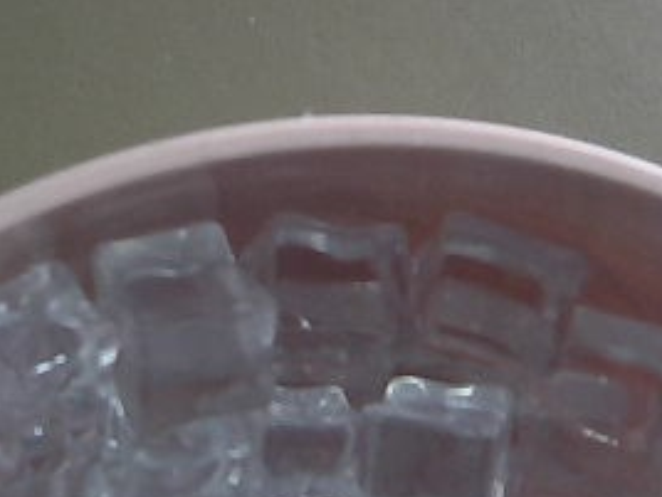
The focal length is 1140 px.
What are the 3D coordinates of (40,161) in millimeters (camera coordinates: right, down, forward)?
(-57, -17, 222)

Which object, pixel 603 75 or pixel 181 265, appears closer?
pixel 181 265

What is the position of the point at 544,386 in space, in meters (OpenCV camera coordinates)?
(0.034, 0.022, 0.187)

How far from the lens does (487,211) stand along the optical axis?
0.550 feet

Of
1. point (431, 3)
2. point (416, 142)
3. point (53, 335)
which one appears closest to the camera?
point (416, 142)

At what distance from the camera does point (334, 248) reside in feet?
0.587

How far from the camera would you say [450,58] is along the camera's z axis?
0.229m

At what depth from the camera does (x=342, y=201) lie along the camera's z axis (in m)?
0.170

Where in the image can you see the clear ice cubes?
(300, 438)

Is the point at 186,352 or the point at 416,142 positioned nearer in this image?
the point at 416,142

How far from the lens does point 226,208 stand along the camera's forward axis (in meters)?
0.169

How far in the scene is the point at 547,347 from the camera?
7.31 inches

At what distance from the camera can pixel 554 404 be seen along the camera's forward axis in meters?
0.187

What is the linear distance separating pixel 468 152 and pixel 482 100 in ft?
0.338

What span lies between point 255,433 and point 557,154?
0.232ft

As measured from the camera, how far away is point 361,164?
0.475ft

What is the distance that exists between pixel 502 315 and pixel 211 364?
4.7 centimetres
